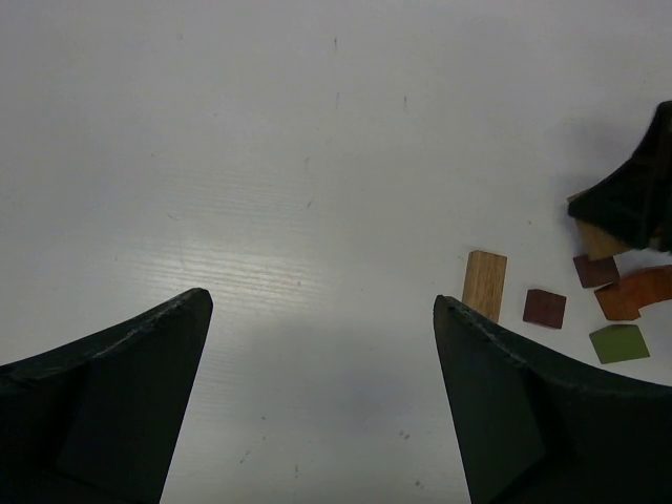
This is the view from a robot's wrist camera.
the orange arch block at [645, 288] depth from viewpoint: 15 inches
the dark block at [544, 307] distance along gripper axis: 4 inches
